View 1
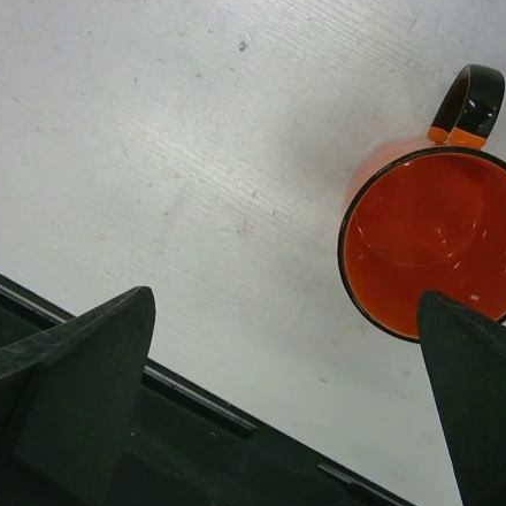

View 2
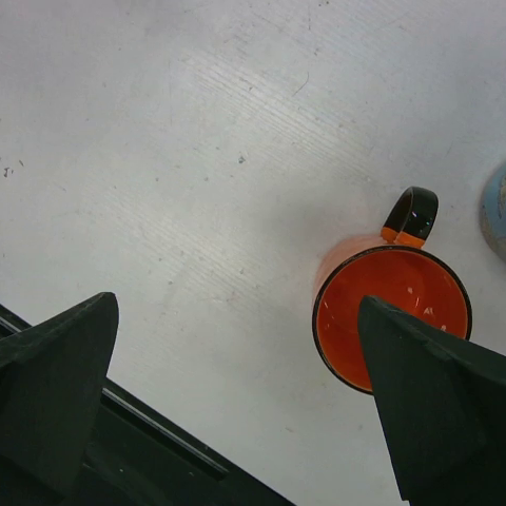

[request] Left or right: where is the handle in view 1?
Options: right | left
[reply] right
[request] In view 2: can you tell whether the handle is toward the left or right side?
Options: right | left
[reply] right
